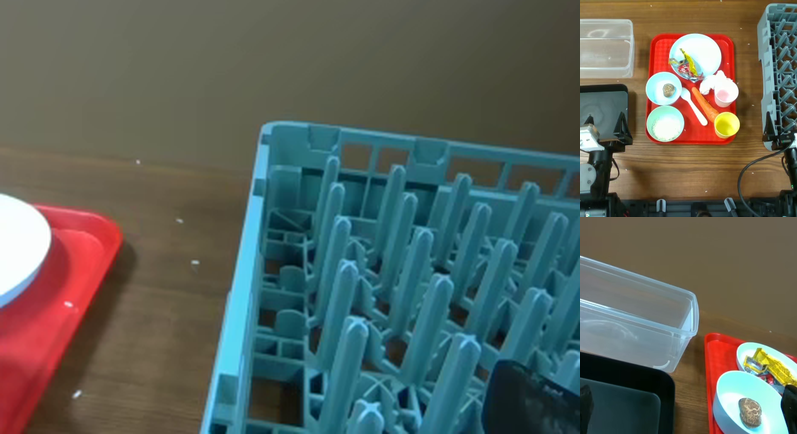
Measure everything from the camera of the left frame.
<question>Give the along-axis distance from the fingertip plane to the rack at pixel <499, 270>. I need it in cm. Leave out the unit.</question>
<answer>23.1</answer>
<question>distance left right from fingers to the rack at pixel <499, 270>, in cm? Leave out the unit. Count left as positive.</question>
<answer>-17.9</answer>
